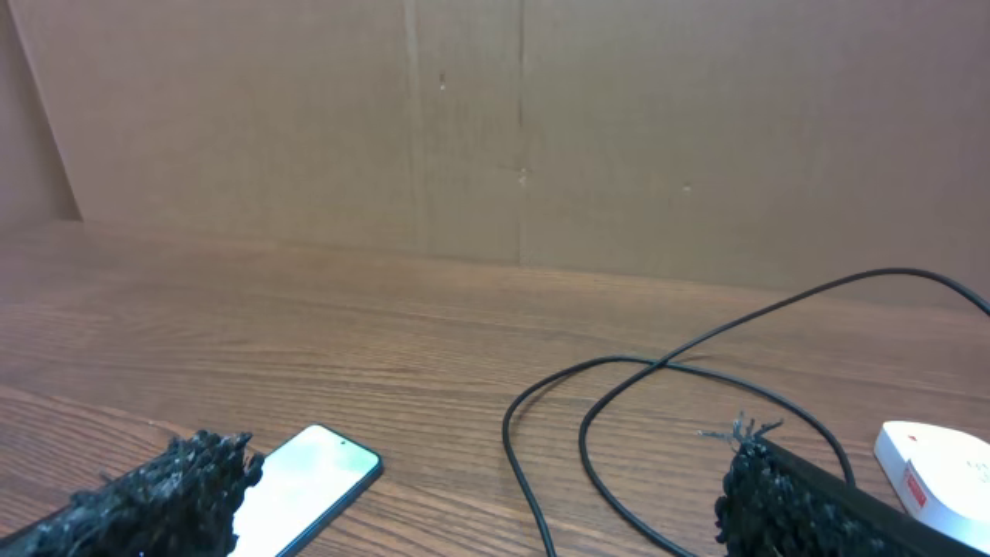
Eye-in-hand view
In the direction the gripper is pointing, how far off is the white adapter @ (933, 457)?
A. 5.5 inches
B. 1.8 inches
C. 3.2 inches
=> A.
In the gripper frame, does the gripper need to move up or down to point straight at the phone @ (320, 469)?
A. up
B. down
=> B.
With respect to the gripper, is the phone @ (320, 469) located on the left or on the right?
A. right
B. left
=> B.
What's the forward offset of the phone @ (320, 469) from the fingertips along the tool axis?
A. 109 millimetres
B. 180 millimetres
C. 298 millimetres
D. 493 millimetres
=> B.
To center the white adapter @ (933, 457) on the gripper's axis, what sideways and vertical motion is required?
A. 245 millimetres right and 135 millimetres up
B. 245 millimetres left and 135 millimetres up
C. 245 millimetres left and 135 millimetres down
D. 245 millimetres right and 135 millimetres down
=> D.
